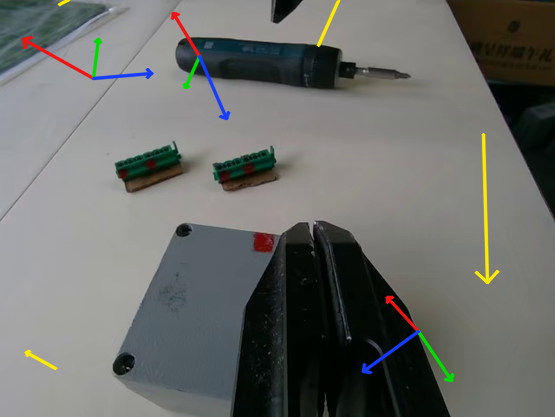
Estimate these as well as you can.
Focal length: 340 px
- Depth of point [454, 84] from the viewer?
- Around 336 mm
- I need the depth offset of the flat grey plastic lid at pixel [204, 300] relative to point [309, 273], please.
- Around 69 mm
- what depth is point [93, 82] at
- Around 346 mm
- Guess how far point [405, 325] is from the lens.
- Around 62 mm
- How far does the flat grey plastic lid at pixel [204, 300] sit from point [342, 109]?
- Around 232 mm
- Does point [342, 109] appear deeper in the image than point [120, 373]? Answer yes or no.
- Yes
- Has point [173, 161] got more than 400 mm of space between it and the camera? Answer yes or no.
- No
